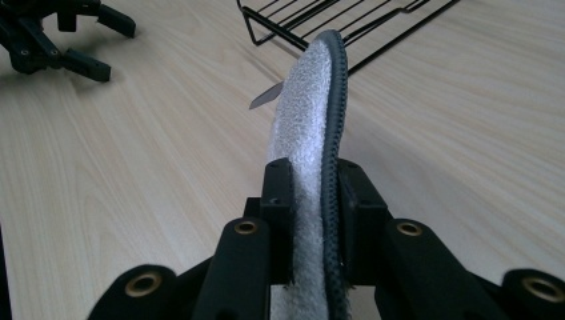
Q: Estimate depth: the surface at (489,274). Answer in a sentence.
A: From the lens, the surface at (489,274) is about 0.154 m away.
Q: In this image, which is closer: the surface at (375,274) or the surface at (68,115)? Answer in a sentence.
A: Between the surface at (375,274) and the surface at (68,115), the one closer to the camera is the surface at (375,274).
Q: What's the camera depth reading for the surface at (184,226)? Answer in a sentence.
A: The camera sees the surface at (184,226) at a depth of 0.205 m.
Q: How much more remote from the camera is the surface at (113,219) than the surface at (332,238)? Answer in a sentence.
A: Depth-wise, the surface at (113,219) exceeds the surface at (332,238) by 0.140 m.
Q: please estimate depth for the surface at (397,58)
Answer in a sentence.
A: From the lens, the surface at (397,58) is about 0.255 m away.
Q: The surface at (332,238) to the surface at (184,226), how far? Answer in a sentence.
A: As the crow flies, the surface at (332,238) to the surface at (184,226) is 0.152 m.
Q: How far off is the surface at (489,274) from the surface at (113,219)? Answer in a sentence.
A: The direct distance between the surface at (113,219) and the surface at (489,274) works out to 0.249 m.
